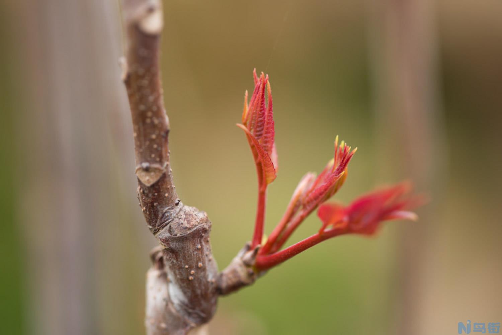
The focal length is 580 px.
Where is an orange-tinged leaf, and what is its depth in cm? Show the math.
Location: (261, 157)
Edge pixels: (242, 124), (273, 181)
Apparent size = √((273 − 242)² + (181 − 124)²) = 65 px
Real size ≈ 1.5 cm
Depth = focal length × real size ÷ apparent size = 580 × 1.5 ÷ 65 = 13.4 cm
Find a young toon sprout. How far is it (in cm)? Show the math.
Location: (311, 191)
Edge pixels: (238, 125), (372, 233)
Apparent size = √((372 − 238)² + (233 − 125)²) = 172 px
Real size ≈ 4.2 cm
Depth = focal length × real size ÷ apparent size = 580 × 4.2 ÷ 172 = 14.2 cm
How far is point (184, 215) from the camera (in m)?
0.130
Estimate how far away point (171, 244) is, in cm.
13.0
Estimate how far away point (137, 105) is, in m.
0.112
